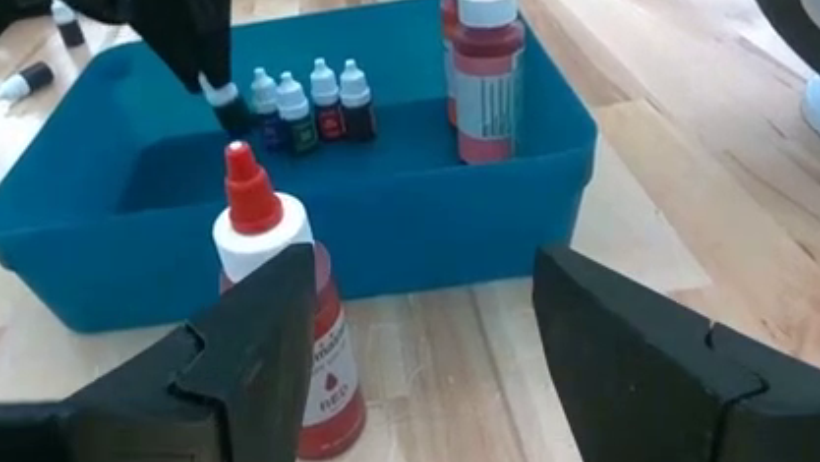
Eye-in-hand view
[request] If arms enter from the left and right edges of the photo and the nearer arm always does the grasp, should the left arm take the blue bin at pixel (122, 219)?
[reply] yes
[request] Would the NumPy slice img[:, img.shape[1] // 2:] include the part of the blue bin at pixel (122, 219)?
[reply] no
